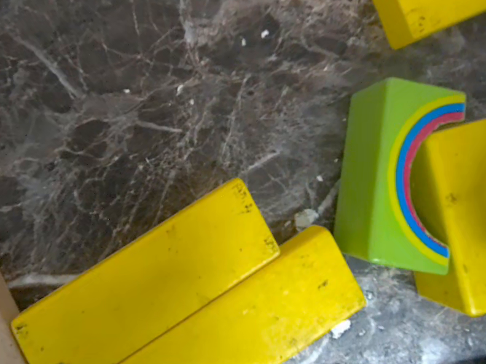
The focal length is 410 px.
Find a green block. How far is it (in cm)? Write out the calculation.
Location: (400, 109)
Endpoints: (388, 266), (412, 81)
Size in the image = √((412 - 388)² + (266 - 81)²) = 187 px
Physical size ≈ 5.8 cm
Depth = focal length × physical size / size in the image = 410 × 5.8 / 187 = 12.7 cm
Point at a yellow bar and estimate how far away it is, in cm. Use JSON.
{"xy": [252, 329], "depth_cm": 14.2}
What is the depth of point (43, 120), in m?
0.15
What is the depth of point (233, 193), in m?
0.14
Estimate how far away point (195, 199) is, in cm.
15.8
